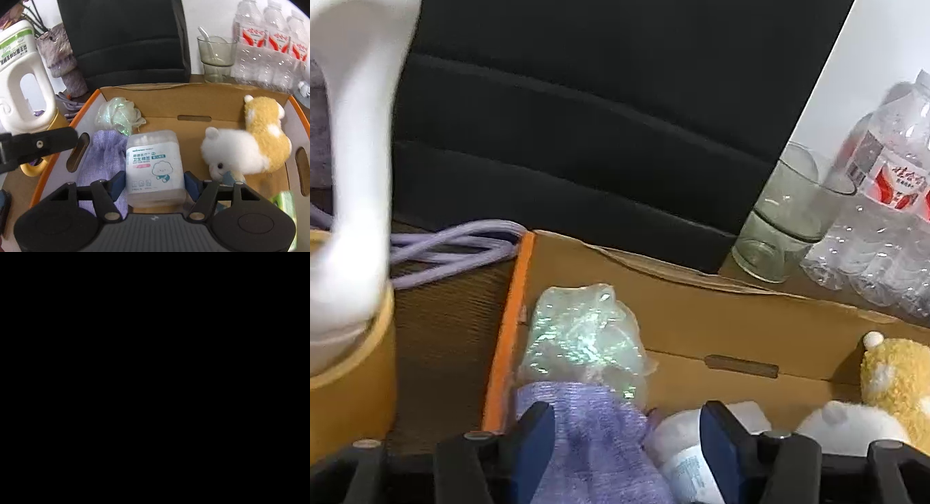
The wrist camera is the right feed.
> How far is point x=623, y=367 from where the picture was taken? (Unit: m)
0.255m
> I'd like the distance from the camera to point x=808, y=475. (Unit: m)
0.081m
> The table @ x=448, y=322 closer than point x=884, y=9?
Yes
